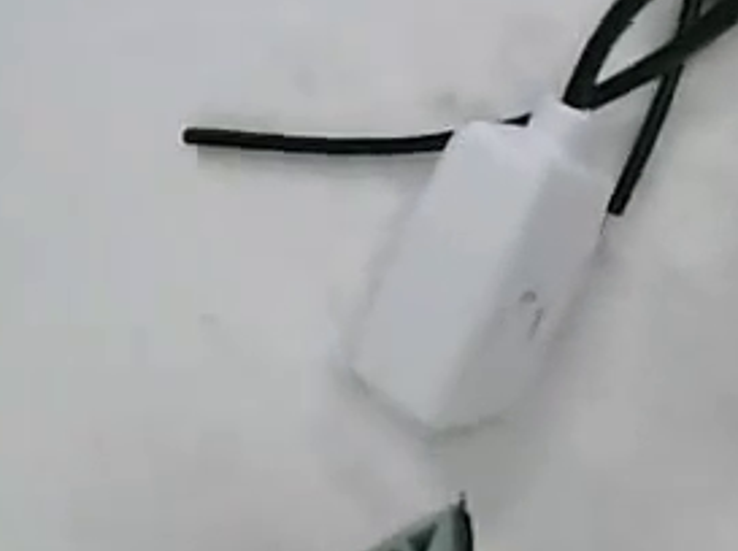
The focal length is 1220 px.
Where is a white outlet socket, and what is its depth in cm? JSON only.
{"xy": [485, 268], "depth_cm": 19.1}
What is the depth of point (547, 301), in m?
0.205
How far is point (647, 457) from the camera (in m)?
0.213
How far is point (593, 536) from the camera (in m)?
0.218
